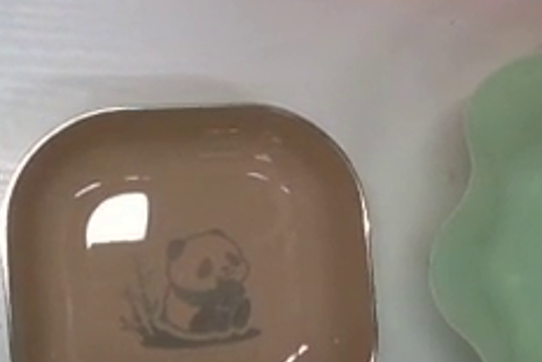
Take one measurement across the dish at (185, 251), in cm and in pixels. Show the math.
Actual size ≈ 14.6 cm
Edges: (7, 300), (370, 271)
Size in the image = √((370 − 7)² + (300 − 271)²) = 364 px
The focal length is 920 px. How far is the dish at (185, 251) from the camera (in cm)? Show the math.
Depth = focal length × actual size / size in the image = 920 × 14.6 / 364 = 36.9 cm
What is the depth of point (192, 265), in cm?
39.2
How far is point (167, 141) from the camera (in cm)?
38.1
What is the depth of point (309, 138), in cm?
38.2
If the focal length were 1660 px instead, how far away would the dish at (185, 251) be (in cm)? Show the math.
Depth = focal length × actual size / size in the image = 1660 × 14.6 / 364 = 66.6 cm
